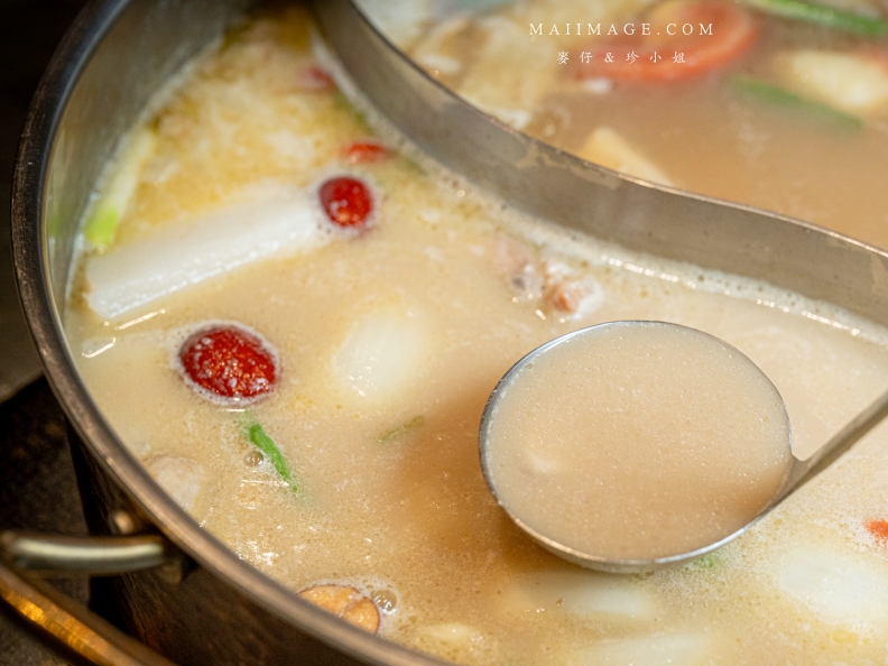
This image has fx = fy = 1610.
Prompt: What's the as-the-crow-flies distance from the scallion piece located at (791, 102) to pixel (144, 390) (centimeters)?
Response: about 24.1 cm

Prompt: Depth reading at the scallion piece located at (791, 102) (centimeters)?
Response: about 55.1 cm

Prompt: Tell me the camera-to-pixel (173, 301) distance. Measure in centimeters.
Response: about 45.7 cm

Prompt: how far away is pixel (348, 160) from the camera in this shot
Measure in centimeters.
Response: about 50.0 cm

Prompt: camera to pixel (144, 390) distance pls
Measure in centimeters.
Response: about 43.7 cm

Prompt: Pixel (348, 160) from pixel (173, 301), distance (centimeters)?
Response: about 7.6 cm

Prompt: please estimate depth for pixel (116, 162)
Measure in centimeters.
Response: about 48.7 cm

